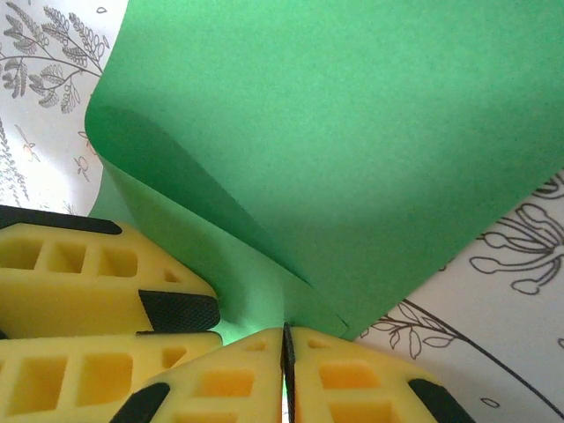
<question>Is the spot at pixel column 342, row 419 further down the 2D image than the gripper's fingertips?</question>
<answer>Yes.</answer>
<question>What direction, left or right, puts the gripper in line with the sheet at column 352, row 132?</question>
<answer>Right, I think.</answer>
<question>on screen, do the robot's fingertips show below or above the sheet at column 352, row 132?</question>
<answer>In the picture, the robot's fingertips are below the sheet at column 352, row 132.</answer>
